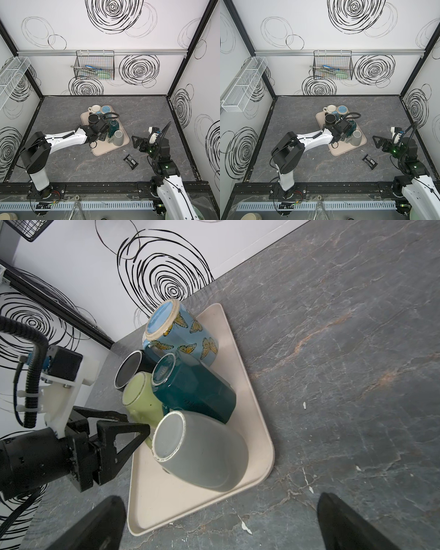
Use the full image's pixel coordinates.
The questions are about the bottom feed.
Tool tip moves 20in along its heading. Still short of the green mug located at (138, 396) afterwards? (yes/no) no
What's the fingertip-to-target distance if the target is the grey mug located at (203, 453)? 5in
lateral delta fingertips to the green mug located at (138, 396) left 5in
